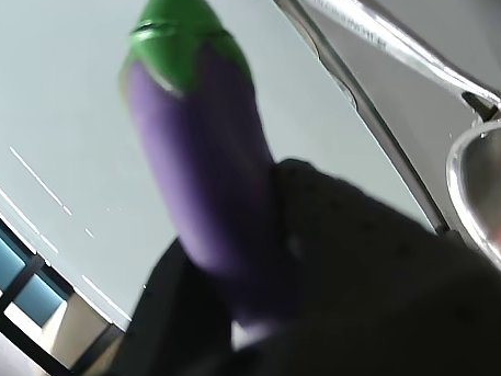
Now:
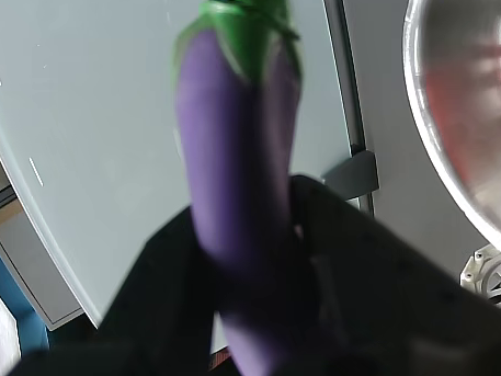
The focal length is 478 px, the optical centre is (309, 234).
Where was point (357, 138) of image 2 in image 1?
[441, 222]
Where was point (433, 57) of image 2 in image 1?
[480, 198]
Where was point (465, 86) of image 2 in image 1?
out of view
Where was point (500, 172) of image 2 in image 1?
out of view
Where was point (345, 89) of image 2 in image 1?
[417, 189]
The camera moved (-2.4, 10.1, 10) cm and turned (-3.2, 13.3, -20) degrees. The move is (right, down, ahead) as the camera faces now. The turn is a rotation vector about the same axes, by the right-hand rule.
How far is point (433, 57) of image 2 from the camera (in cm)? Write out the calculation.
Same point in image 1: (480, 198)
Lens distortion: too large to triangulate
Depth by eye ≈ 28.7 cm
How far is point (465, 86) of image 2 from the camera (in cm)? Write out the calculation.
Same point in image 1: out of view, so can't triangulate
Depth by eye ≈ 30.6 cm
